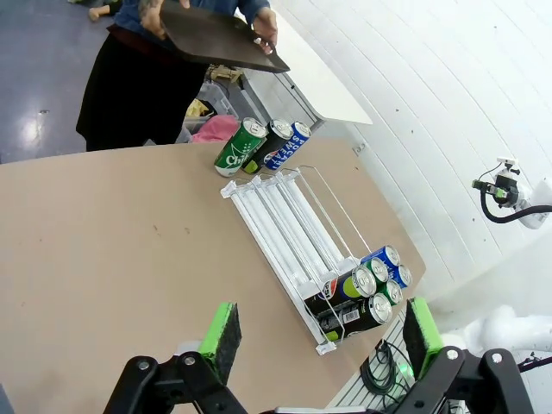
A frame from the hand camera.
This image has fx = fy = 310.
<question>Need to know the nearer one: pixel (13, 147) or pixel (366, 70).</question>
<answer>It's pixel (13, 147).</answer>
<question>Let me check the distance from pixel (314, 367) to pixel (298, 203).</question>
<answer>It comes to 37.8 cm.</answer>
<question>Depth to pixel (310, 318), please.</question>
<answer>I'd estimate 57.7 cm.</answer>
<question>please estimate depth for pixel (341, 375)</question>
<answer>Around 55.7 cm.</answer>
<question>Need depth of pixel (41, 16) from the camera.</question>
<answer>It's 161.0 cm away.</answer>
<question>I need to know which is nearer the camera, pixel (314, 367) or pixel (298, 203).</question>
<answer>Pixel (314, 367) is closer.</answer>
